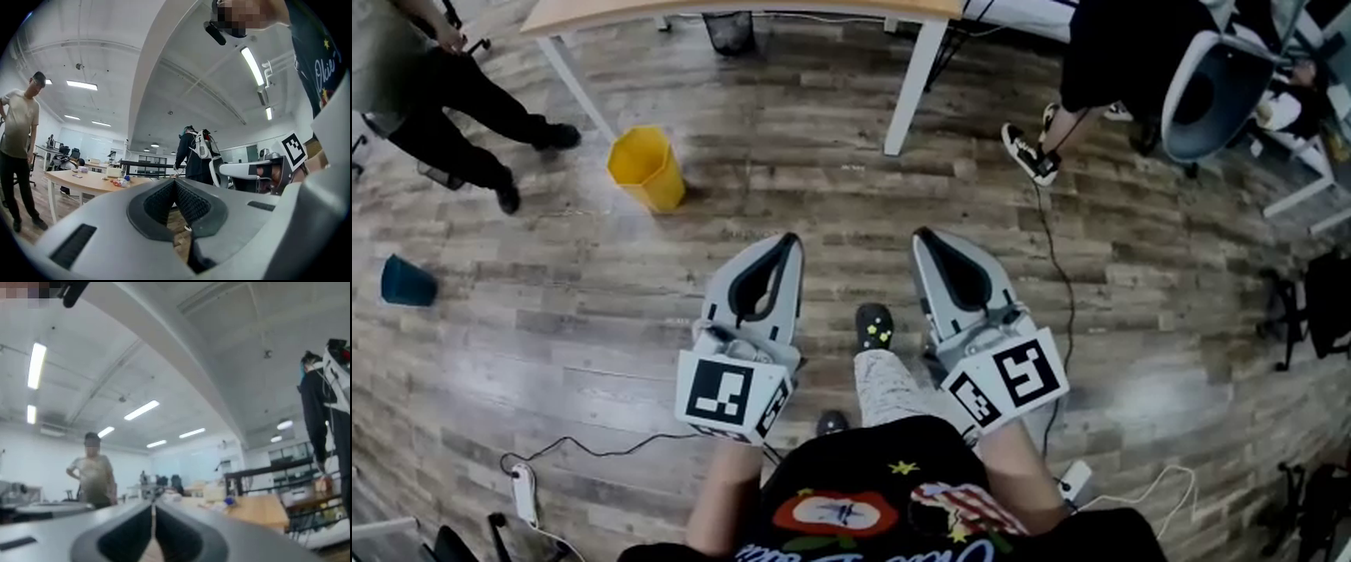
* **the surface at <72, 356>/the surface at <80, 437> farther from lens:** the surface at <80, 437>
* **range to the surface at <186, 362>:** 1.36 meters
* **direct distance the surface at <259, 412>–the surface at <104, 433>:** 6.64 meters
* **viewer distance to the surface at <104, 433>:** 4.35 meters
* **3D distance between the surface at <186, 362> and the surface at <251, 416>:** 5.65 meters
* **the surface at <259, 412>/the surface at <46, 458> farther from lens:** the surface at <259, 412>
